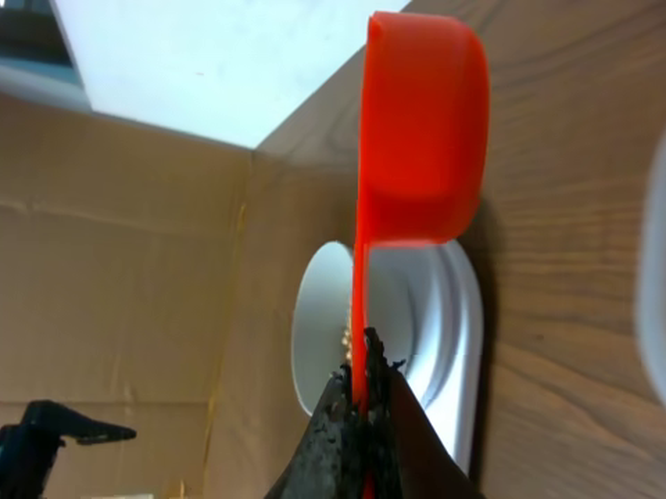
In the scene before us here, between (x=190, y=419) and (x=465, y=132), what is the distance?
1084mm

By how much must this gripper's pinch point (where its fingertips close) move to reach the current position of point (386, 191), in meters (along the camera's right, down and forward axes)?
(0.007, -0.047, 0.000)

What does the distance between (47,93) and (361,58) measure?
0.743m

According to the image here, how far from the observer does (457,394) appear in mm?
267

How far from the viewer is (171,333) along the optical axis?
1.026 metres

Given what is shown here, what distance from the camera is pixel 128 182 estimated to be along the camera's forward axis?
1.000 m

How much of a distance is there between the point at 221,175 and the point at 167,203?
5.42 inches

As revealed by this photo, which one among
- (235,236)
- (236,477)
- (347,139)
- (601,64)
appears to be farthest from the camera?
(235,236)

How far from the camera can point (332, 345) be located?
359 millimetres

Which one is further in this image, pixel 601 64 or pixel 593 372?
pixel 601 64

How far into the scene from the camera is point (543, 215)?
0.833 ft

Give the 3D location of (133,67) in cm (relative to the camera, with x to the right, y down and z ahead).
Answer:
(-31.5, -28.9, 72.3)

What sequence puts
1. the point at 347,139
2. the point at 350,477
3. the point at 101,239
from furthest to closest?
the point at 101,239 → the point at 347,139 → the point at 350,477

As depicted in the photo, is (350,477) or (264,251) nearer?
(350,477)

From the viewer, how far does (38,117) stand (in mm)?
939

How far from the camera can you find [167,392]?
40.13 inches

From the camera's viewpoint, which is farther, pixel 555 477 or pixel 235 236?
pixel 235 236

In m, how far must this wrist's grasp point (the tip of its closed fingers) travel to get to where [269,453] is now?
0.606

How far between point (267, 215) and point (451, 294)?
0.620 meters

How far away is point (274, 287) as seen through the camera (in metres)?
0.742

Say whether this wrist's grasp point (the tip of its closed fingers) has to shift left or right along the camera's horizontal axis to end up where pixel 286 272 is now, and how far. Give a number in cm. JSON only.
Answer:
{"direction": "left", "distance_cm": 7.4}

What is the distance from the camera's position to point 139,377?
1001 mm

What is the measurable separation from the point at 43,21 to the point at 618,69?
1091 millimetres

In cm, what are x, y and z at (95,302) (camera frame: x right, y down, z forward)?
(-50.2, 11.3, 97.2)

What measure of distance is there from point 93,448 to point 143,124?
70.5cm

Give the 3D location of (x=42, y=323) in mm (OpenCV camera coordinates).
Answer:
(-589, 151, 935)

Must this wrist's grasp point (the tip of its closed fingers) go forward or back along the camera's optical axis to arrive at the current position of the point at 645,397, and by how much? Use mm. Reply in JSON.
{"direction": "forward", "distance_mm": 93}
